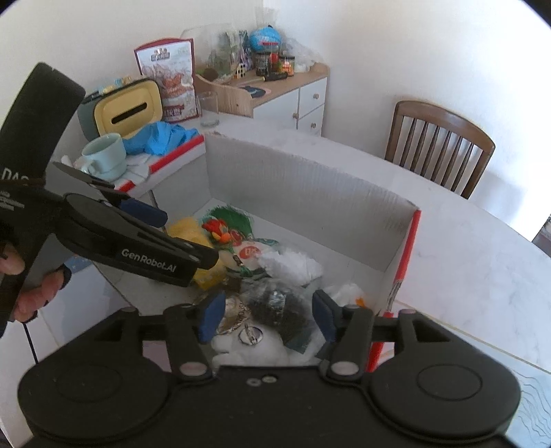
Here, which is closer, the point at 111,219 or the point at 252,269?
the point at 111,219

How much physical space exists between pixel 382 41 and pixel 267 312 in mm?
1118

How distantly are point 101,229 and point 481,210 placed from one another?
589mm

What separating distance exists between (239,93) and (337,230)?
1.657 feet

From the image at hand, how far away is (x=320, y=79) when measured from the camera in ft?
3.037

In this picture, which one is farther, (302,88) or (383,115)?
(383,115)

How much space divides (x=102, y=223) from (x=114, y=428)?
10.3 centimetres

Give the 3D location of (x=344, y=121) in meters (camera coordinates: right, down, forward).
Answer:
(0.356, -0.539, 1.111)

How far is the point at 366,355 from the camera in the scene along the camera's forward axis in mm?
62

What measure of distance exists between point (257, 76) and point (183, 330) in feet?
3.372

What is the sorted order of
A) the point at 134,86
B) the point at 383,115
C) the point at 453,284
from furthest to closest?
1. the point at 383,115
2. the point at 134,86
3. the point at 453,284

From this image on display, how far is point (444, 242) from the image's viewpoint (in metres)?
0.335

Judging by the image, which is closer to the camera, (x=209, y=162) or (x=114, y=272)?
(x=114, y=272)

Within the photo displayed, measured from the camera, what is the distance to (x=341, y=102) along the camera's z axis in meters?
1.052

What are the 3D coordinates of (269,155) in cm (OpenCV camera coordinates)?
(-0.1, -9.1, 28.9)

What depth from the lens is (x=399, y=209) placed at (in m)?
0.231

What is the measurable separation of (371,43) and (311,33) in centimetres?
27.6

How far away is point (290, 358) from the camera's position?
19.2cm

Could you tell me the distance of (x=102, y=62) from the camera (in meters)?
0.477

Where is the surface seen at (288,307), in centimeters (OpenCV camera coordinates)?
(1.5, 6.2, 21.0)

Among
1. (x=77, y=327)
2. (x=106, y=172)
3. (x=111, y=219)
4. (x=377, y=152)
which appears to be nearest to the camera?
(x=111, y=219)

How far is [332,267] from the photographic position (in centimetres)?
30.5

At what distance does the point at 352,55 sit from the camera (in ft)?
2.854
